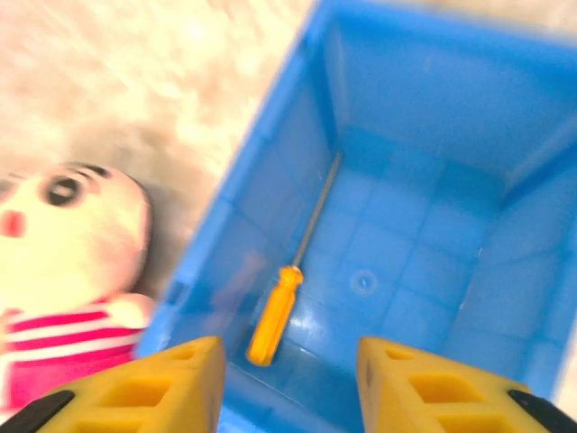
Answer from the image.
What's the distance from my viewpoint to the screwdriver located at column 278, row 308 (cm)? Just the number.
24.4

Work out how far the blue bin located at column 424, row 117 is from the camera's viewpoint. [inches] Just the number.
9.0

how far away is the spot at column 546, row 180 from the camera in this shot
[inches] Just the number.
7.4

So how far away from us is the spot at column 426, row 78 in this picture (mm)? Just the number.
197

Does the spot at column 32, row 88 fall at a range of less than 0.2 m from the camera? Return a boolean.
false

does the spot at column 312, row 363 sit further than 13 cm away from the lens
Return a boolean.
true

